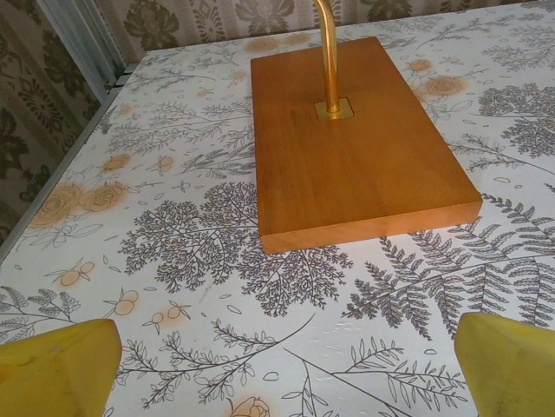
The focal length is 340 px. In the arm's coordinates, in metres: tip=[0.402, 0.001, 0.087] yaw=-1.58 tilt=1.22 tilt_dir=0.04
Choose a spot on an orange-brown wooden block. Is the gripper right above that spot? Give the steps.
Orange-brown wooden block: at (355, 148)
Spot straight below the gripper: (309, 401)
Error right in the picture ≈ 0.042 m
Error up in the picture ≈ 0.139 m
Picture right, in the arm's axes = (cos(yaw), sin(yaw)) = (cos(-1.58), sin(-1.58)) = (-0.009, -1.000)
Picture up, in the arm's axes = (-sin(yaw), cos(yaw)) = (1.000, -0.009)
Move = error right * picture right + error up * picture up = 0.042 * (-0.009, -1.000) + 0.139 * (1.000, -0.009) = (0.139, -0.043) m
New position = tip + move = (0.402, 0.001) + (0.139, -0.043) = (0.541, -0.042) m
Length of the move = sqrt(0.139^2 + (-0.043)^2) = 0.145 m
Lined up (within 0.02 m)? 0.145 >= 0.02, so no
